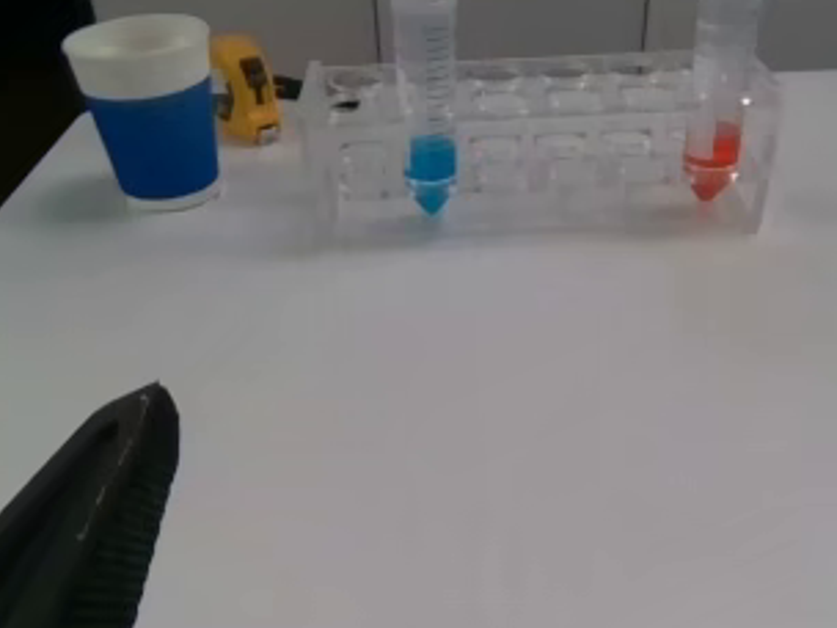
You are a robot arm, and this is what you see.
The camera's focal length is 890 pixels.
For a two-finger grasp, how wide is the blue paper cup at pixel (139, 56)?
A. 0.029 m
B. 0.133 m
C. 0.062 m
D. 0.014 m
C

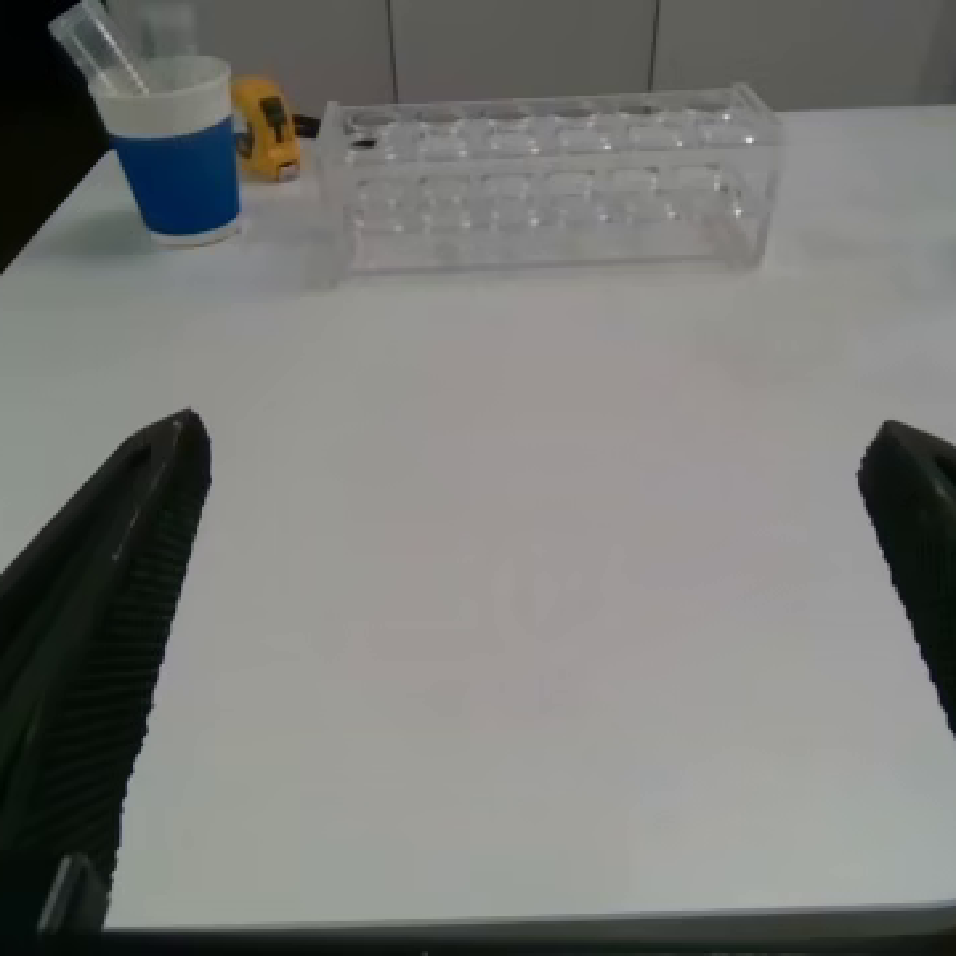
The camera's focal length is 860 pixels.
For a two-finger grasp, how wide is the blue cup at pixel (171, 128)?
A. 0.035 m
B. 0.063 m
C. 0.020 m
B

